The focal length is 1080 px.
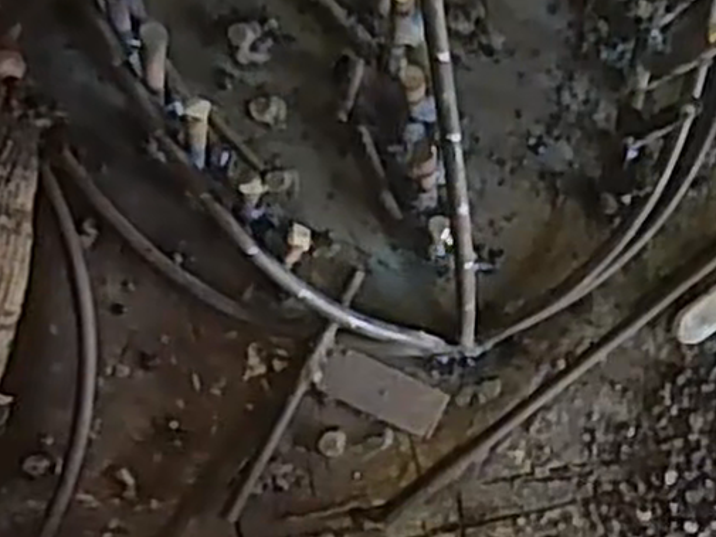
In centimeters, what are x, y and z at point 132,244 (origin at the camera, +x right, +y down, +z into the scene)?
(-6.7, -0.7, 33.5)

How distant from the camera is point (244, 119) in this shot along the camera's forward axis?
0.342m

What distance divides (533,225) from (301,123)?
0.081m

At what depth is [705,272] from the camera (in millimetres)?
349

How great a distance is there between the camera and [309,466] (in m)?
0.344

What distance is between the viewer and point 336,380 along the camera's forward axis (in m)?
0.336

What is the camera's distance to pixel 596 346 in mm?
350

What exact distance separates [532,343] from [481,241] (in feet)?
0.123

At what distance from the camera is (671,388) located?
349mm

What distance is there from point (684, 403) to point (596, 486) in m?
0.041

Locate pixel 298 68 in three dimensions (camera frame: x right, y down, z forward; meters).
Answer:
(-0.018, -0.062, 0.342)

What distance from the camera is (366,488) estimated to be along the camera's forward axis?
34.6 centimetres

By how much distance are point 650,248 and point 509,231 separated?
0.047 metres

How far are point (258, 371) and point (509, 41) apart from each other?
5.20 inches

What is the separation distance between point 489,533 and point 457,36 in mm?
160

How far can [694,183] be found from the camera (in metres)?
0.348

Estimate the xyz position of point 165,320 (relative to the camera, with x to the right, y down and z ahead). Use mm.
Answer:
(-59, 16, 342)

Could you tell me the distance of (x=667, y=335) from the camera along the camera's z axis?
0.350 m
